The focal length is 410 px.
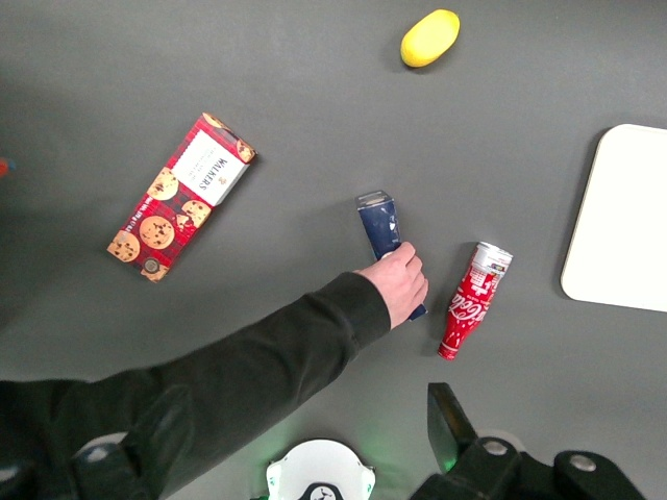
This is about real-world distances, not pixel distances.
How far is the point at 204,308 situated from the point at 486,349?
1.470ft

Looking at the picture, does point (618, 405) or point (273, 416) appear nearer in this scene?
point (273, 416)

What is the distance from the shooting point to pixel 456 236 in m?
0.600

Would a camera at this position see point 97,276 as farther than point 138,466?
Yes

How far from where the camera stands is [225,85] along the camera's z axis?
53.7cm

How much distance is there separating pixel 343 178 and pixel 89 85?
1.175 feet

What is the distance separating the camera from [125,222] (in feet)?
1.802

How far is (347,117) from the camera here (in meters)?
0.552

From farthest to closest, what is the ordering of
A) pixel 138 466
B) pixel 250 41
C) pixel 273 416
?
1. pixel 250 41
2. pixel 273 416
3. pixel 138 466

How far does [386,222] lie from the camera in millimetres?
534

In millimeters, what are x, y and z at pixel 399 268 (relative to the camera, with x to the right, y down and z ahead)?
(80, 16, 514)

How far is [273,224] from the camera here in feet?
1.931

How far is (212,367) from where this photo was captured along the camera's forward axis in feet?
1.163

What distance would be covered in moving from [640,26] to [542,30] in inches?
4.96

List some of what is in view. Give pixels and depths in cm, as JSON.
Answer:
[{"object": "cookie box", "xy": [379, 223], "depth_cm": 53.4}]

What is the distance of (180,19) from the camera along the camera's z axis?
20.34 inches

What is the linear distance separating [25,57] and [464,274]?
0.667 metres

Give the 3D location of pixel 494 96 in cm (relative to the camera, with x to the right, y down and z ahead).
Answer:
(21.5, -21.6, 54.6)
